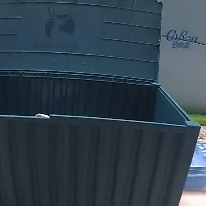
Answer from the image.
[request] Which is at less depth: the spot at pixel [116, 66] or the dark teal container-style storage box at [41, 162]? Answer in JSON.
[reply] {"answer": "dark teal container-style storage box at [41, 162]"}
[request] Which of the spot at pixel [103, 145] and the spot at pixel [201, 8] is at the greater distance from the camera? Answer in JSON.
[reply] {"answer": "spot at pixel [201, 8]"}
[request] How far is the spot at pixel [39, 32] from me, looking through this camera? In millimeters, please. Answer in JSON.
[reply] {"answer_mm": 238}
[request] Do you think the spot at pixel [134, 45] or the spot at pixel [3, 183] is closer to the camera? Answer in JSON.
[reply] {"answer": "spot at pixel [3, 183]"}
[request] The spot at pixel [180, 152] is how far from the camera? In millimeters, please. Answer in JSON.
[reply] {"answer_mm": 143}
